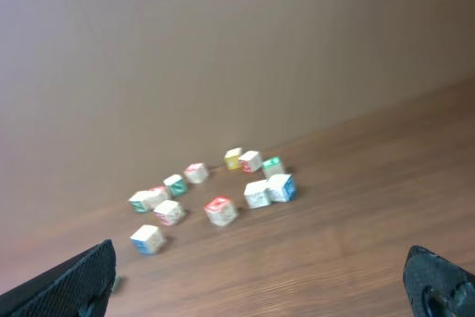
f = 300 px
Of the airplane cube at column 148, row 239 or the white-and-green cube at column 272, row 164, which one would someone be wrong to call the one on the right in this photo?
the airplane cube

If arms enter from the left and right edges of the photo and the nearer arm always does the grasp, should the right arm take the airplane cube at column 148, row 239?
no

